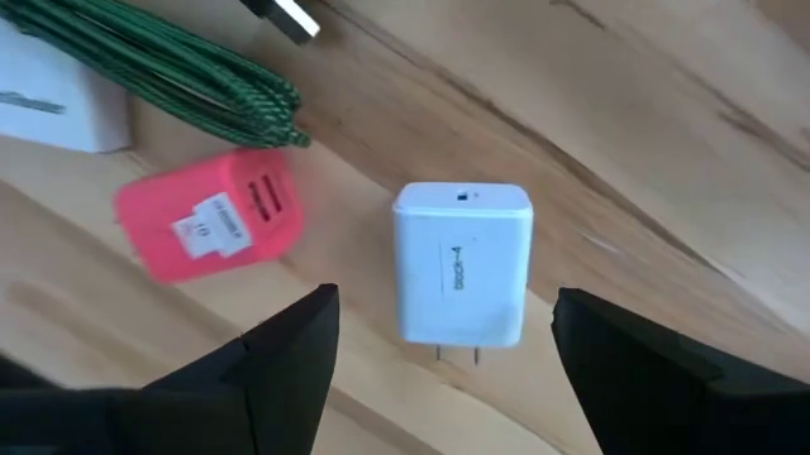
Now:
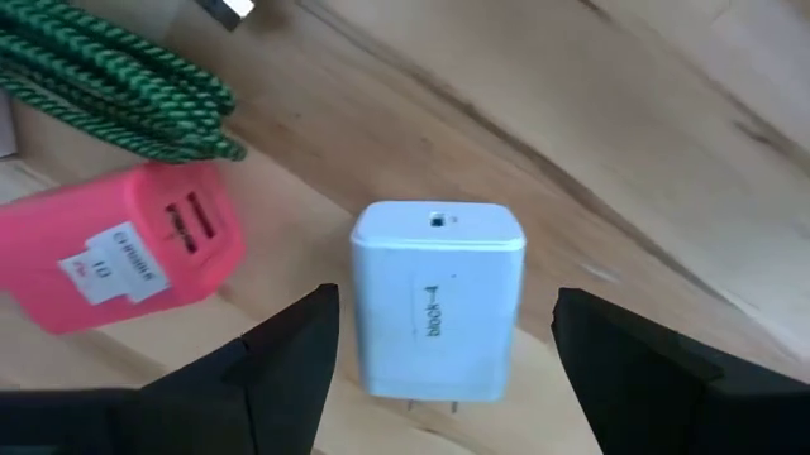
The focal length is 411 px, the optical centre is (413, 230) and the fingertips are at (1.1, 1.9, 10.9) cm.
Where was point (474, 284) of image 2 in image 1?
[492, 245]
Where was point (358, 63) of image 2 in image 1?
[402, 70]
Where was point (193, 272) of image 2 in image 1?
[268, 235]
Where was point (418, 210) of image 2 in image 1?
[446, 188]
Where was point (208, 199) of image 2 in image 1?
[277, 180]
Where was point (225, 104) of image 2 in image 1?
[295, 103]
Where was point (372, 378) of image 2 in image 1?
[407, 325]
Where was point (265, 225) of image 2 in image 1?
[321, 203]
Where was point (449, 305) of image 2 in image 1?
[471, 263]
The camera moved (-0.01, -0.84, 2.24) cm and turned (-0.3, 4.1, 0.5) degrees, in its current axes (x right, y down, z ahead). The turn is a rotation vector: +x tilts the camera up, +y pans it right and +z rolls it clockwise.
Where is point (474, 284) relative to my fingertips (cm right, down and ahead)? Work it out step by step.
Same point in image 1: (492, 245)
Lens distortion: small
Corrected for the turn = (492, 245) rotated by (0.3, -4.1, -0.5) degrees = (462, 242)
Disparity in y = 242 - 284 = -42 px
Pixels from centre = 242 - 230 = 12 px
Depth = (focal length × move down - pixels from centre × move ahead) / disparity = (411 × (-0.84) - 12 × 2.24) / (-42) = (-345.24 - 26.88) / (-42) = -372.12 / (-42) = 8.9 cm
Right of the camera = (x - centre x) × depth / focal length = (474 - 413) × 8.9 / 411 = 1.3 cm
Down from the camera = (y - centre y) × depth / focal length = (284 - 230) × 8.9 / 411 = 1.2 cm
Offset = (right, down, depth) - fingertips = (1.3, 1.2, 8.9) - (1.1, 1.9, 10.9) = (0.2, -0.7, -2.0) cm
Between the fingers? maybe
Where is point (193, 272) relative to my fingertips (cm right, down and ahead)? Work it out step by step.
Same point in image 1: (268, 235)
Lens distortion: small
Corrected for the turn = (268, 235) rotated by (0.3, -4.1, -0.5) degrees = (234, 234)
Disparity in x = 234 - 193 = 41 px
Pixels from centre = 234 - 413 = -179 px
Depth = (focal length × move right - pixels from centre × move ahead) / disparity = (411 × (-0.01) - (-179) × 2.24) / 41 = (-4.11 - (-400.96)) / 41 = 396.85 / 41 = 9.7 cm
Right of the camera = (x - centre x) × depth / focal length = (193 - 413) × 9.7 / 411 = -5.2 cm
Down from the camera = (y - centre y) × depth / focal length = (272 - 230) × 9.7 / 411 = 1.0 cm
Offset = (right, down, depth) - fingertips = (-5.2, 1.0, 9.7) - (1.1, 1.9, 10.9) = (-6.3, -0.9, -1.2) cm
Between the fingers? no
